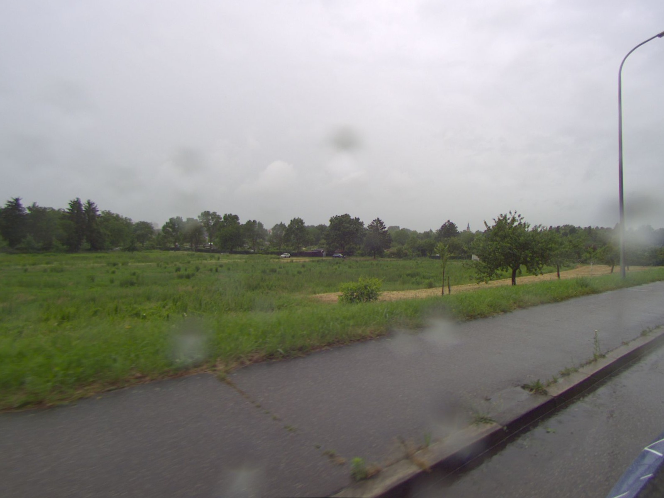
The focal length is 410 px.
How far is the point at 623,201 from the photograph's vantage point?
49.4 feet

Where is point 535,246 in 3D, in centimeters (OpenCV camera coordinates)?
(1656, -21, 3368)

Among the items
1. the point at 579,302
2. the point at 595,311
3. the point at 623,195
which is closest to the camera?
the point at 595,311

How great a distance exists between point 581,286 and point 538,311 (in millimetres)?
4328

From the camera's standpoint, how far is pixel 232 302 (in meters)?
23.2

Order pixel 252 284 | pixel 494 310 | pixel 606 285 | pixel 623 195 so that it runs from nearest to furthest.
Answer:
pixel 494 310 → pixel 606 285 → pixel 623 195 → pixel 252 284

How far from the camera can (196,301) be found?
23822 millimetres

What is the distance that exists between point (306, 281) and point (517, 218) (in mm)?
19639

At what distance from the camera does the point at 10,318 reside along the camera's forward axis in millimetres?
18838

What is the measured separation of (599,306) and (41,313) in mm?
25329

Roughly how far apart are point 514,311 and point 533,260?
92.4 feet

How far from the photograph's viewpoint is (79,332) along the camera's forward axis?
16610 millimetres

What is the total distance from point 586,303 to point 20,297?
104ft

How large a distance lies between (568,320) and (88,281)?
134 feet

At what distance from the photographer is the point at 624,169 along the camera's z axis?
15063 millimetres

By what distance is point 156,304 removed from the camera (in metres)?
24.2

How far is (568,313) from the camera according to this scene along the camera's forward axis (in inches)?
312

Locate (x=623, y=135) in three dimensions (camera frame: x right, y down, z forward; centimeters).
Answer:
(1063, -400, 1512)

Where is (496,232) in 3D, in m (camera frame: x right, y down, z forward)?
(14.42, -1.42, 36.20)

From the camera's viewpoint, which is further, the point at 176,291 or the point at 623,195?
the point at 176,291

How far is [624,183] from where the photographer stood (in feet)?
49.3

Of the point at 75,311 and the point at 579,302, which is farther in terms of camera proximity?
the point at 75,311

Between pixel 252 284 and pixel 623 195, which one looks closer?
pixel 623 195
